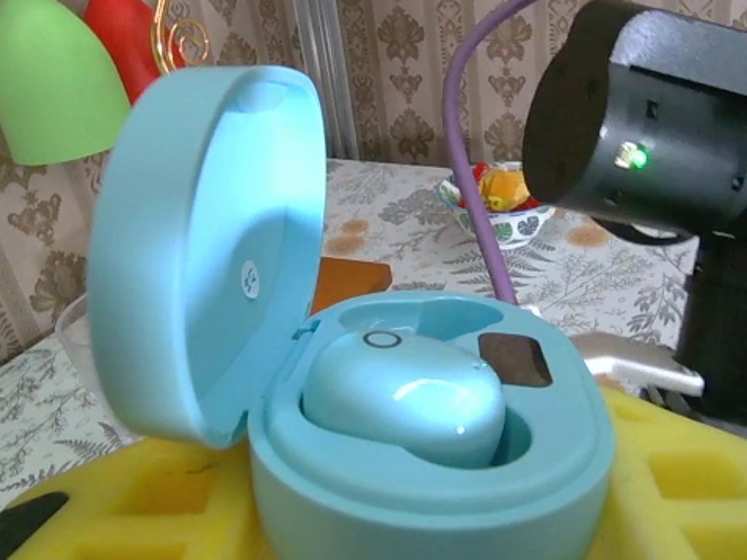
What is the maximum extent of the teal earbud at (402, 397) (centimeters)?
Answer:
2.0 cm.
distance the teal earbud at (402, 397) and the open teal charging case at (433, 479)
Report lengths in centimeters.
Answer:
0.9 cm.
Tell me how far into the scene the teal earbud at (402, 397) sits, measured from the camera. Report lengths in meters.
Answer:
0.058 m.
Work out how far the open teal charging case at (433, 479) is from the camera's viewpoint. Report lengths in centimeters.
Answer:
5.2 cm.
